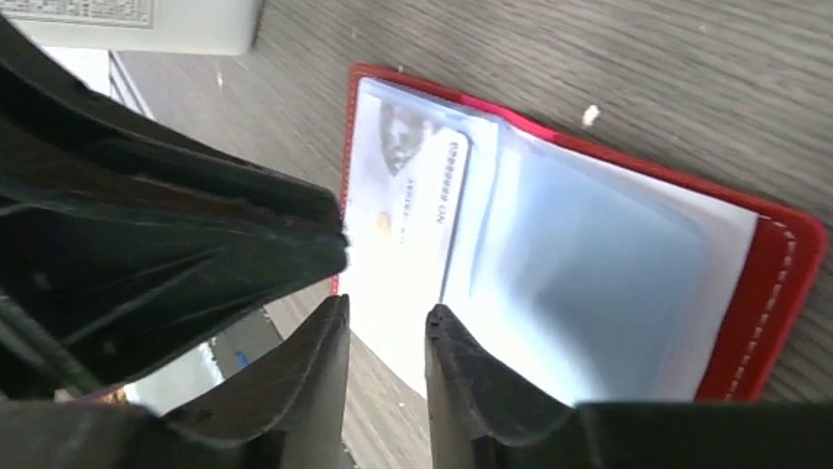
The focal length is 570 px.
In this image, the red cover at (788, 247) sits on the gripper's right.
